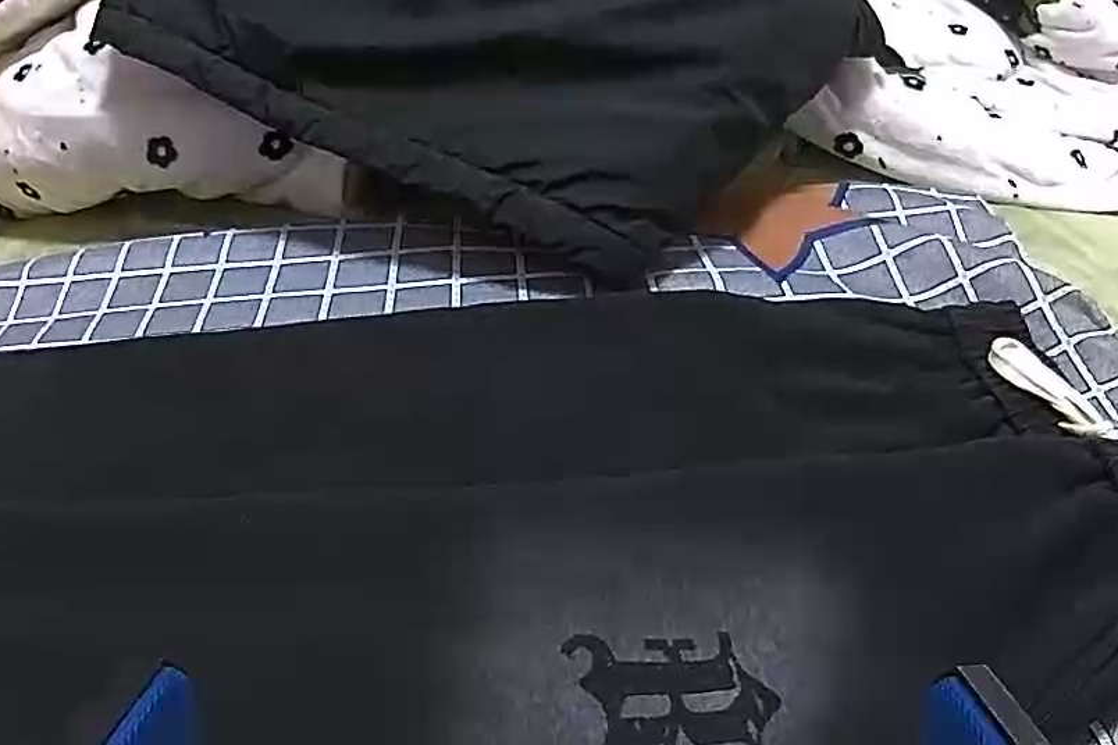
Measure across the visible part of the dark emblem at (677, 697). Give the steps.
True size: about 6.4 cm
Endpoints: (592, 699), (779, 696)
Apparent size = sqrt((779 - 592)^2 + (699 - 696)^2) = 187 px
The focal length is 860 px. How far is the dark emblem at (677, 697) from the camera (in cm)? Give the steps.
Depth = focal length * true size / apparent size = 860 * 6.4 / 187 = 29.4 cm
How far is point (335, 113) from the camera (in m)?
0.524
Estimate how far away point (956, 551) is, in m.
0.320
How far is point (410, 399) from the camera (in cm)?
43.8
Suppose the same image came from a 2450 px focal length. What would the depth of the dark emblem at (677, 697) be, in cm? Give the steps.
Depth = focal length * true size / apparent size = 2450 * 6.4 / 187 = 83.9 cm
